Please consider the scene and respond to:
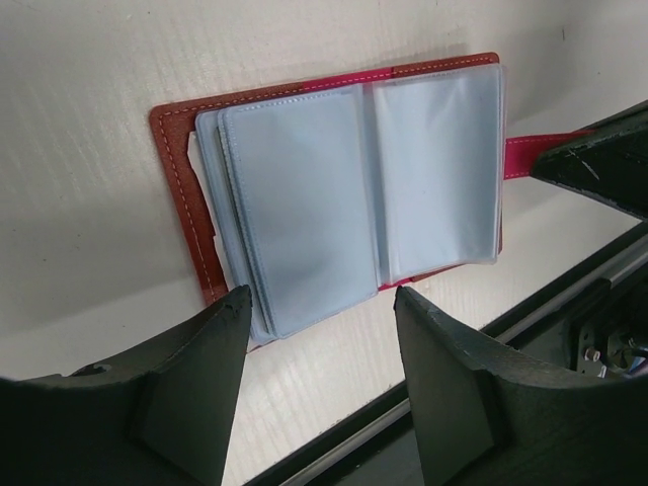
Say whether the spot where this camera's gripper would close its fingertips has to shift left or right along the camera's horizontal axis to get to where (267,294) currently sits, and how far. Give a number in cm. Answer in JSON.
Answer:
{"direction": "left", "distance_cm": 2.2}

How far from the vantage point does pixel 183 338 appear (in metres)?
0.094

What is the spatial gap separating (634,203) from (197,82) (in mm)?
199

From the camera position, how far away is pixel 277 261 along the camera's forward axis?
0.163m

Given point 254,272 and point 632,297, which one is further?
point 632,297

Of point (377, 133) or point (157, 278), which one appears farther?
point (377, 133)

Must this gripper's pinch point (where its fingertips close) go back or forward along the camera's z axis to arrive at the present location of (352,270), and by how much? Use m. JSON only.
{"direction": "forward", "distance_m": 0.030}

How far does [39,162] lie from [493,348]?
135 millimetres

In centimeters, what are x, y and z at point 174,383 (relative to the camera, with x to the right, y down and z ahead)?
(-2.9, 2.5, 7.5)

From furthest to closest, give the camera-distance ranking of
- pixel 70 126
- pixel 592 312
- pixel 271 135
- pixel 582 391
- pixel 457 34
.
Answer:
1. pixel 592 312
2. pixel 457 34
3. pixel 271 135
4. pixel 70 126
5. pixel 582 391

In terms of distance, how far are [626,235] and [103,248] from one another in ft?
1.318

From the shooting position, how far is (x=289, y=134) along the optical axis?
0.147m

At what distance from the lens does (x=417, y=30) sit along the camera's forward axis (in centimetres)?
17.5

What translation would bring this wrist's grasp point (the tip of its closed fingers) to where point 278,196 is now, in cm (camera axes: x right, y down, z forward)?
(-1.7, -3.7, 0.4)

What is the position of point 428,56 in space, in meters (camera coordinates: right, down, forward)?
(0.047, -0.089, 0.182)

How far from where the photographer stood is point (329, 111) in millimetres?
153

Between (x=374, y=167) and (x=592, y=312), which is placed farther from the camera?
(x=592, y=312)

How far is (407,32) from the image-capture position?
0.173 meters

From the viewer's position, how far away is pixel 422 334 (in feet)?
0.351

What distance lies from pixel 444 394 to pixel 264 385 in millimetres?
116

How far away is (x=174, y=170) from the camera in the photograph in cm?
13.7

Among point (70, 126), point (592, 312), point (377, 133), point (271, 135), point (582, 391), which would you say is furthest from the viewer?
point (592, 312)

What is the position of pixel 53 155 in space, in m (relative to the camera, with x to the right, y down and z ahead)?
(-0.083, -0.028, 0.119)

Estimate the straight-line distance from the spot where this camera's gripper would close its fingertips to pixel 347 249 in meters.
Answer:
0.033

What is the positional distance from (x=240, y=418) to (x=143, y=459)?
125mm

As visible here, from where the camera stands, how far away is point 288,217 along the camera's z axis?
158mm

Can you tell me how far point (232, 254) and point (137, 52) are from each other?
7.4 centimetres
